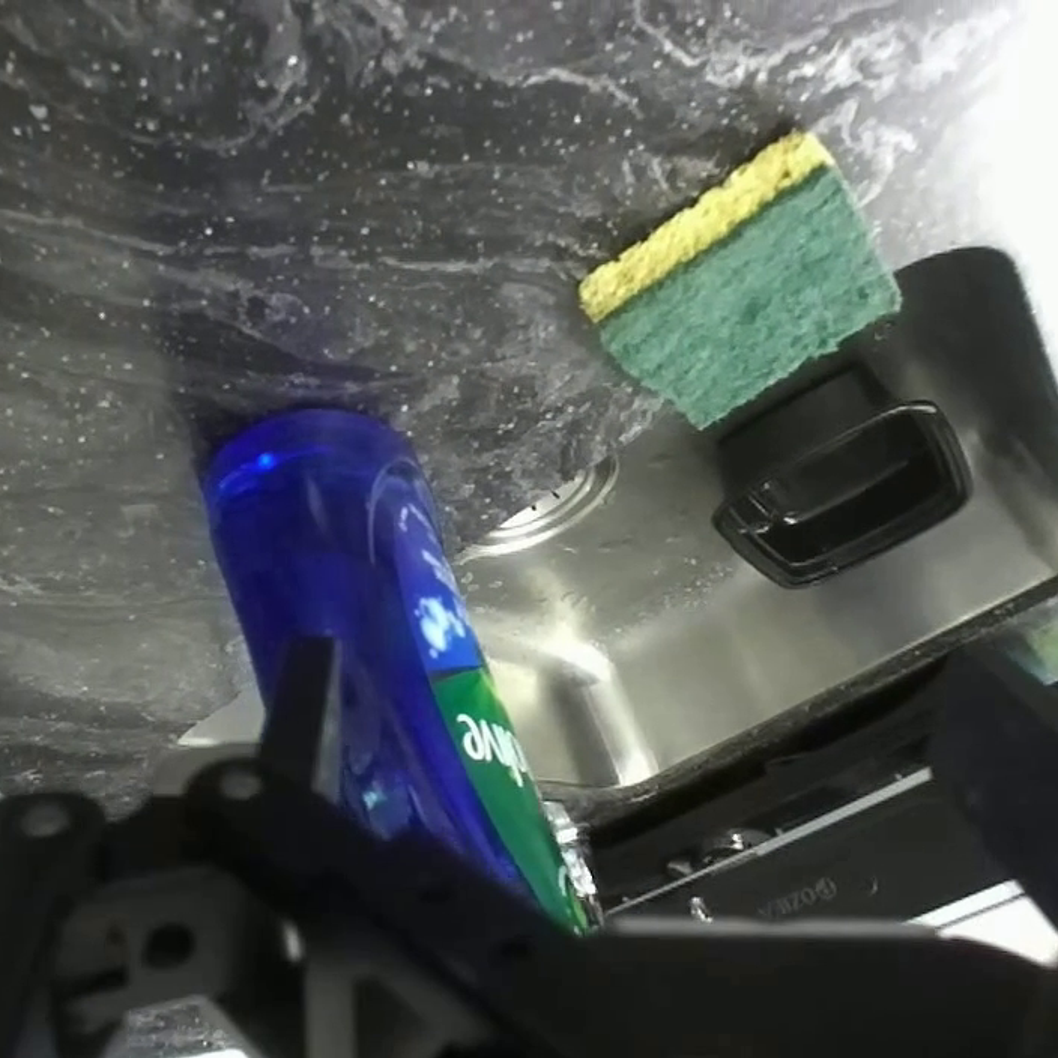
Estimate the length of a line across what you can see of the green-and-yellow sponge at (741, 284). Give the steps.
True span ≈ 7.1 cm
Edges: (618, 361), (858, 212)
Span in pixels = √((858 − 618)² + (361 − 212)²) = 282 px
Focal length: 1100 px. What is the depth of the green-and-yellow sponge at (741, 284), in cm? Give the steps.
Depth = focal length × true span / span in pixels = 1100 × 7.1 / 282 = 27.7 cm
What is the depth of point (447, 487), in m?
0.369
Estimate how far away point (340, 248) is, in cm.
25.8
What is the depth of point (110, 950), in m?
0.111
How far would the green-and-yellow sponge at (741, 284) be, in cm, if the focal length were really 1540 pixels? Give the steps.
Depth = focal length × true span / span in pixels = 1540 × 7.1 / 282 = 38.8 cm
